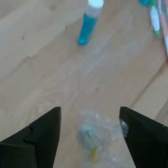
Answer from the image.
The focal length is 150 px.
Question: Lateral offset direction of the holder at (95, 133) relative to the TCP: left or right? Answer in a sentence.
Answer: The holder at (95, 133) is positioned to the gripper's right.

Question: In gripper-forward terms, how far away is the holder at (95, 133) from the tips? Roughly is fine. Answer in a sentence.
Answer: In the pointing direction, the distance still to close between the jaws and the holder at (95, 133) is 11 centimetres.

